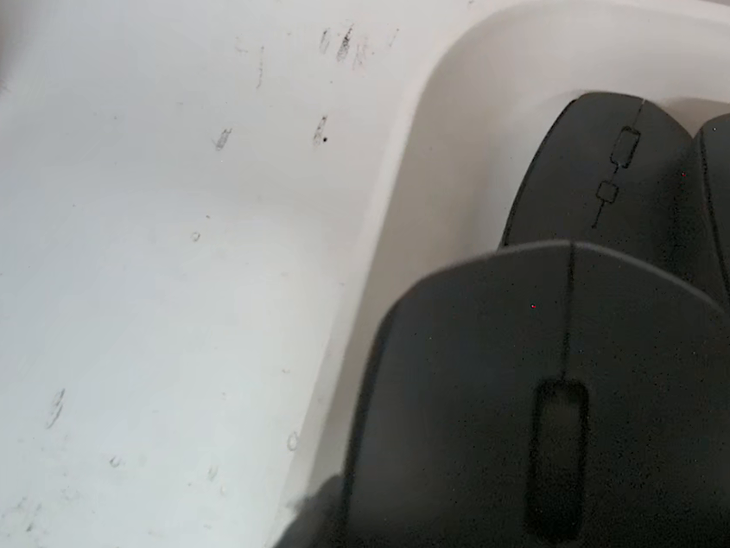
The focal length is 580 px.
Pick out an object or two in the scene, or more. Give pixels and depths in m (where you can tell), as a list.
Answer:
- white bin (701, 18): 0.145 m
- black mouse (559, 428)

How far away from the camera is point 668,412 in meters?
0.069

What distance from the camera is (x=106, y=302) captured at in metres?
0.266

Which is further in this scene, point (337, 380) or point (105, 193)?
point (105, 193)

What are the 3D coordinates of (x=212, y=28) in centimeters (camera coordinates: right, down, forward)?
(-6.5, -10.2, 27.3)

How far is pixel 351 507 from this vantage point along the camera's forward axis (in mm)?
80

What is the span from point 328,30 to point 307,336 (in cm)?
12.1

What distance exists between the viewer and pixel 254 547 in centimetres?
23.4

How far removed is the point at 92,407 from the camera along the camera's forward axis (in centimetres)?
26.1

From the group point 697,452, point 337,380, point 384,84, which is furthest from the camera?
point 384,84

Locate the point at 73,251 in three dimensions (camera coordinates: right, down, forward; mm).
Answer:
(-108, -11, 274)

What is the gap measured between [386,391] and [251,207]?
184 mm

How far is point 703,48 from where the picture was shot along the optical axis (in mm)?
153

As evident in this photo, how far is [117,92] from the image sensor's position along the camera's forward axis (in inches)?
11.08

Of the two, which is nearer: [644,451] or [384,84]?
[644,451]

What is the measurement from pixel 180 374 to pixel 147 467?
30mm

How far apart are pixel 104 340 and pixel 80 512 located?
55 mm

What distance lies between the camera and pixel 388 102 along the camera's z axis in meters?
0.243
